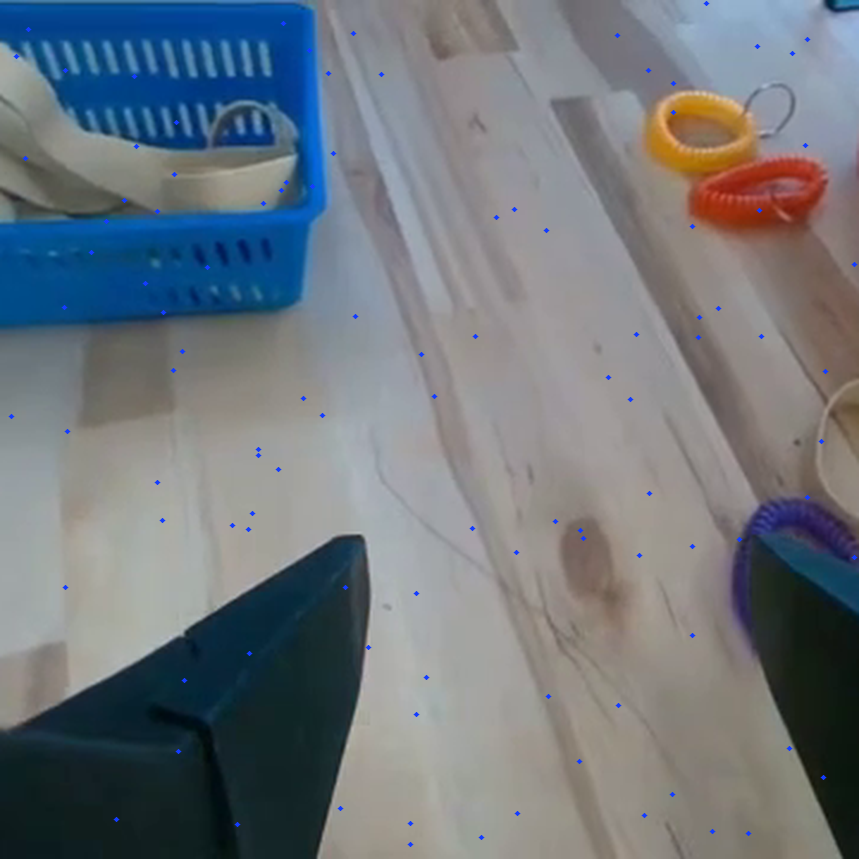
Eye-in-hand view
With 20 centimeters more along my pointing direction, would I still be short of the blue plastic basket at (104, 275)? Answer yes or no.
no
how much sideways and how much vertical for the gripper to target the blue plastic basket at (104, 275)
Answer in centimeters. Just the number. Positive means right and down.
(-13.8, -1.5)
